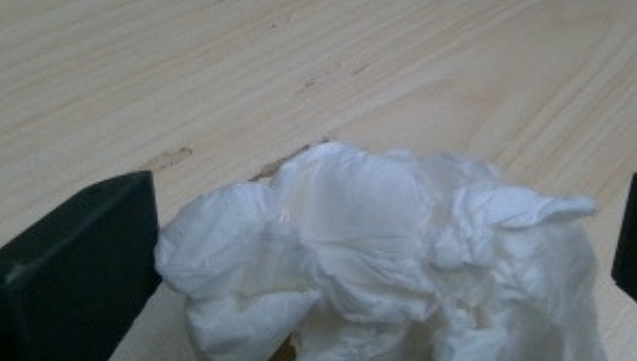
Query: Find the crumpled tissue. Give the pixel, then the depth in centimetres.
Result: x=389, y=279, 8cm
